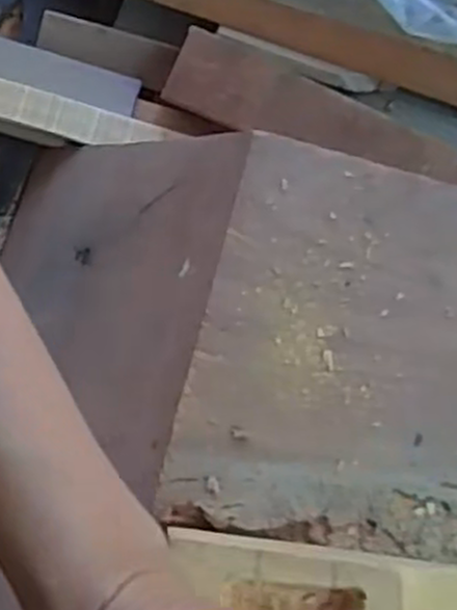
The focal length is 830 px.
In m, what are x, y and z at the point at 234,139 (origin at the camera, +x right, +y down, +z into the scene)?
(0.003, -0.090, 0.449)

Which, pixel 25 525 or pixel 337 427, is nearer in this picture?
pixel 25 525

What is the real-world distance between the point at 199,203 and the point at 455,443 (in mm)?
176

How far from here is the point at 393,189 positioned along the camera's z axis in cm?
44.3

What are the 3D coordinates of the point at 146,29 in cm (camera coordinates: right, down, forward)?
(-5.7, -19.4, 56.7)

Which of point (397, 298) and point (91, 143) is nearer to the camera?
point (397, 298)

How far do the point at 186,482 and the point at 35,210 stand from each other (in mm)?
234

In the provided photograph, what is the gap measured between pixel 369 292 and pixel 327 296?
0.022 m

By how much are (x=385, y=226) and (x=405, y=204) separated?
16 mm

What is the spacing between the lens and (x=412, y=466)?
0.424m

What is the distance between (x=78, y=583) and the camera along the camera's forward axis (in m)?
0.220

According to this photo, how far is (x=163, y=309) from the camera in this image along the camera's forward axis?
446mm

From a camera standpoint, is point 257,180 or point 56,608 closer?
point 56,608

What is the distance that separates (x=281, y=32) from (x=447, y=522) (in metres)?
0.325

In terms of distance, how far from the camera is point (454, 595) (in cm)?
39.1

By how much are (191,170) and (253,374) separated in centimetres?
12.4

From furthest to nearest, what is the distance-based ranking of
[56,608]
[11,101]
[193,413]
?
[11,101] > [193,413] > [56,608]

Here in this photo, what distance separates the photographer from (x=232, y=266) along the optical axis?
0.428 metres

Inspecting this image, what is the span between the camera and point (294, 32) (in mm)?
558

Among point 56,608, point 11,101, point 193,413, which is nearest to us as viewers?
point 56,608

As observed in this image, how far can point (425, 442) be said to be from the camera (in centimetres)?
42.5

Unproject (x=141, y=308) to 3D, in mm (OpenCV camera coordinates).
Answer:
(-48, 1, 460)

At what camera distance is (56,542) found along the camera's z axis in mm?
222
